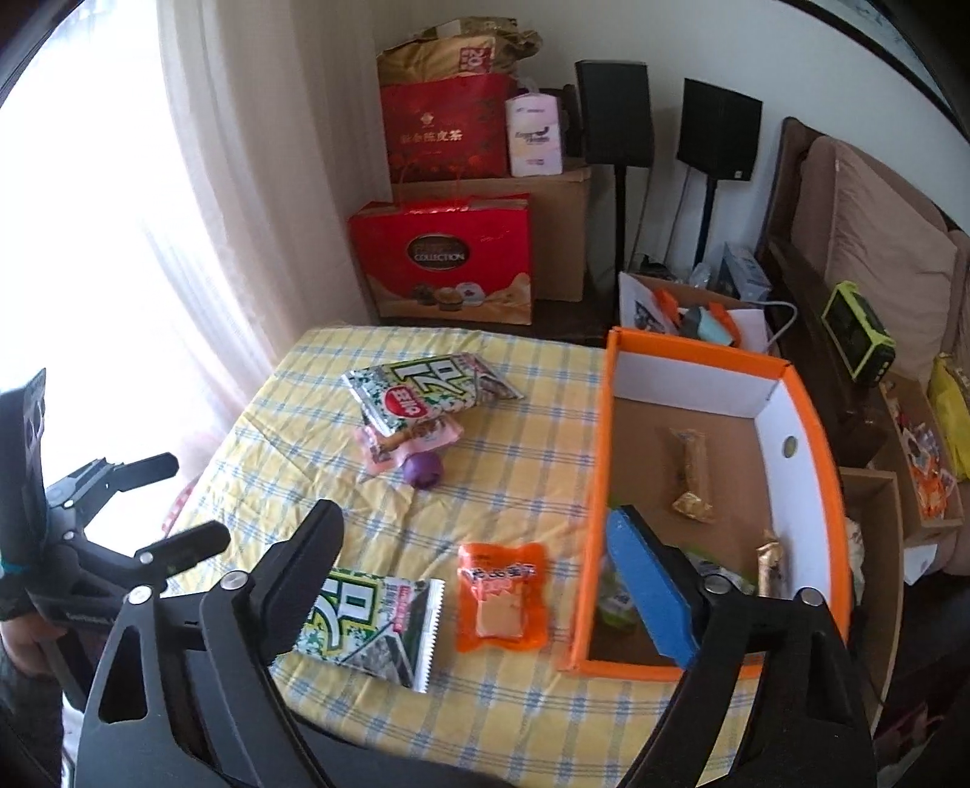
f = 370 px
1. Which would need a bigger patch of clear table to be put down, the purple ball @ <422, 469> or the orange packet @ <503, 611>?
the orange packet
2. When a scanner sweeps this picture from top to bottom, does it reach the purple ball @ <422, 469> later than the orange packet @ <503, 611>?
no
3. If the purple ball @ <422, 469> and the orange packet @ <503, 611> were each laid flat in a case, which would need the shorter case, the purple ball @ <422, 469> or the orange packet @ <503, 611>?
the purple ball
